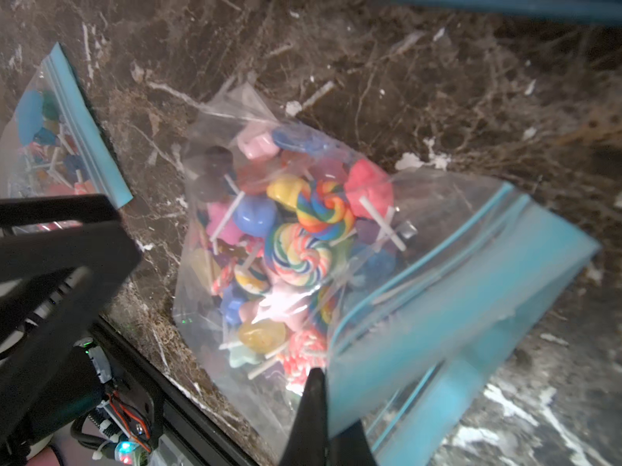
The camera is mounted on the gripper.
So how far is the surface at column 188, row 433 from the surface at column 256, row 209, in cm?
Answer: Approximately 22.5 centimetres.
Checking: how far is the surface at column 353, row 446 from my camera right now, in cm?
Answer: About 6.1 centimetres from the camera.
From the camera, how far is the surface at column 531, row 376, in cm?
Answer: Looks like 9.6 centimetres.
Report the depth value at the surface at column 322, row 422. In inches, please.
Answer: Looks like 2.7 inches.
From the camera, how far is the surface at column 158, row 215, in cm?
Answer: I'd say 20.9 centimetres.
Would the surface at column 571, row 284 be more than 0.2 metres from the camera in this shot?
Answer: nope
